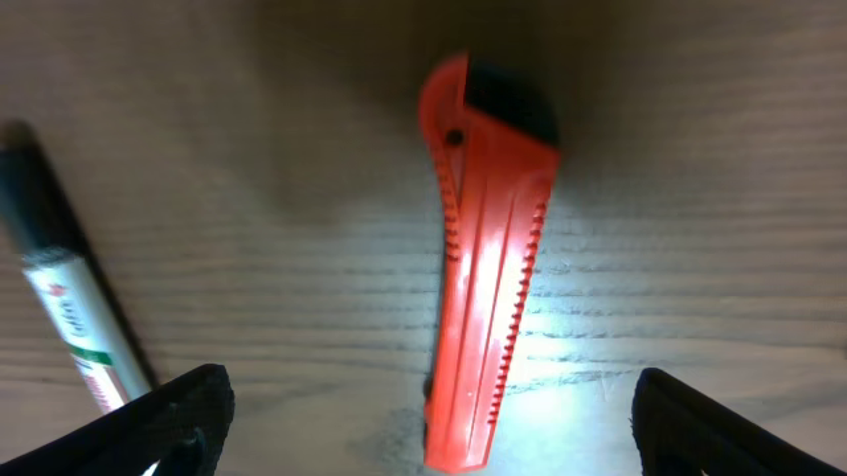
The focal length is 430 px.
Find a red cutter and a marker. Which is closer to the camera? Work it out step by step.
Red cutter: pixel (486, 117), depth ≈ 10.9 cm
Marker: pixel (62, 273), depth ≈ 13.7 cm
Compare the depths: 10.9 < 13.7
Answer: red cutter
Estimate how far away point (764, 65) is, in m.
0.114
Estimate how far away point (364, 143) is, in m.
0.129
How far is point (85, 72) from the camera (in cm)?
12.7
